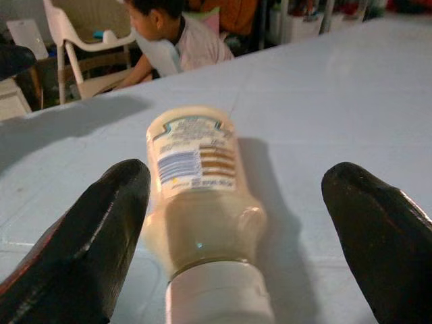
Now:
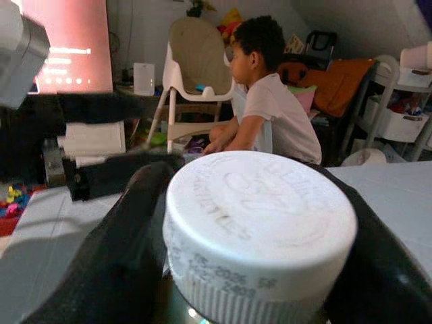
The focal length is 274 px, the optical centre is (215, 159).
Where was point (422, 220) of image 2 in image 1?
[320, 74]
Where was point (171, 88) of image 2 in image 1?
[65, 42]
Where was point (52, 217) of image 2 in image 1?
out of view
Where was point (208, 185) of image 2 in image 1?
moved
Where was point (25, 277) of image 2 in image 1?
out of view
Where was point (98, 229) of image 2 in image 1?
on the gripper
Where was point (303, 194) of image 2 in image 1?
moved
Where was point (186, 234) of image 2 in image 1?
moved
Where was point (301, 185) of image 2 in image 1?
moved
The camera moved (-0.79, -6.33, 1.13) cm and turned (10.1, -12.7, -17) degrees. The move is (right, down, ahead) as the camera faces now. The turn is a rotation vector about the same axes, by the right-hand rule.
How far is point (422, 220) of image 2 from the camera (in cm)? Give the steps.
Same point in image 1: (320, 74)
Lens distortion: small
Without the rotation = (320, 74) rotated by (-10.1, 12.7, 17) degrees = (408, 163)
Disparity in y = 163 - 220 = -57 px
Pixels from centre = 163 - 159 = 4 px
Depth = (focal length × move down - pixels from centre × move ahead) / disparity = (274 × (-6.33) - 4 × 1.13) / (-57) = (-1734.42 - 4.52) / (-57) = -1738.94 / (-57) = 30.5 cm
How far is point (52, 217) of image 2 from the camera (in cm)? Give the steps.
Same point in image 1: out of view, so can't triangulate
Estimated depth ≈ 26.9 cm
